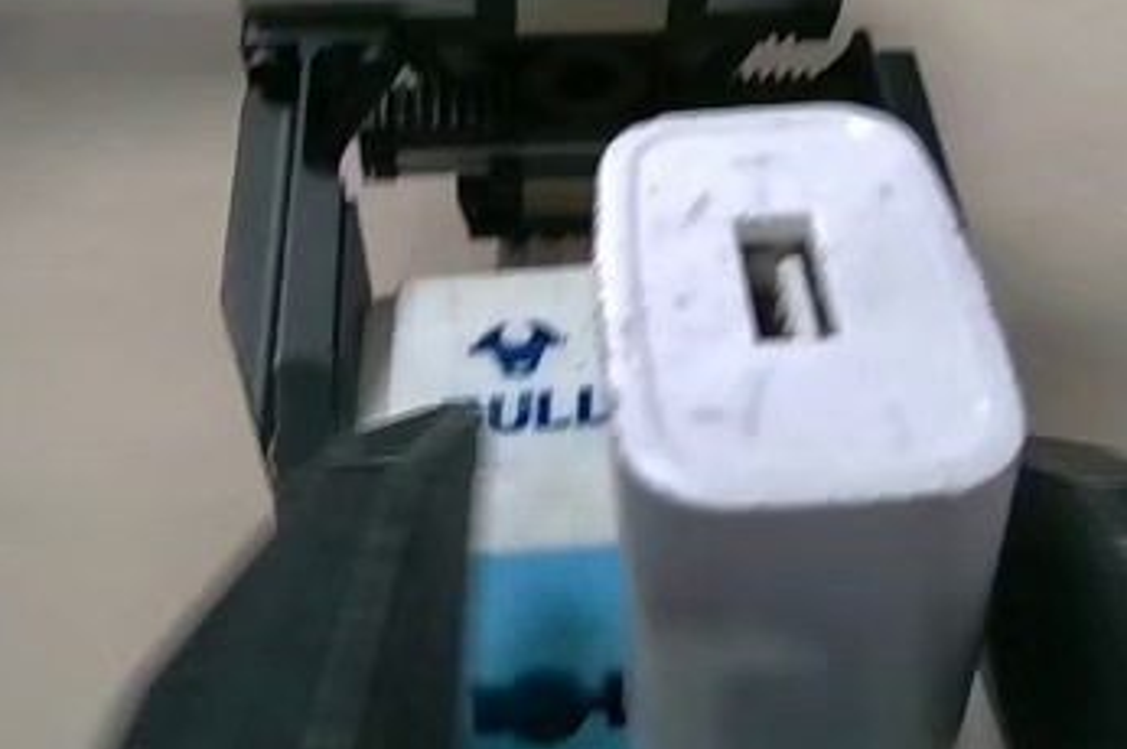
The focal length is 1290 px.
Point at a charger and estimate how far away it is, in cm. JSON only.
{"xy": [812, 499], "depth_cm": 6.9}
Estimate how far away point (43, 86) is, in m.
0.269
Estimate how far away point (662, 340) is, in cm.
7.6
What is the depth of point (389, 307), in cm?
14.0
